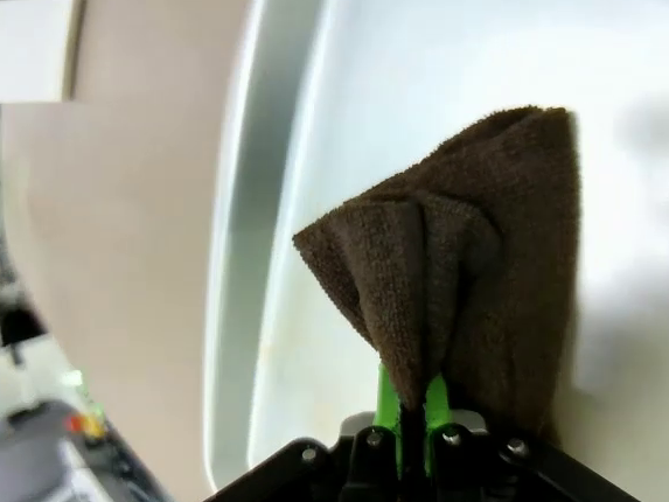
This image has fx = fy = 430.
### Say whether the spot at (123, 244) sits closer to the lens than the spot at (217, 164) does. Reply YES or NO.
NO.

### Say whether the spot at (576, 75) sits closer to the lens than the spot at (93, 276) does. Reply YES or NO.
YES.

### Say whether the spot at (333, 316) sits closer to the lens than the spot at (522, 152) does. Reply YES or NO.
NO.

### depth of the spot at (628, 311)
Reply in plain English.
The camera is 11.1 cm from the spot at (628, 311).

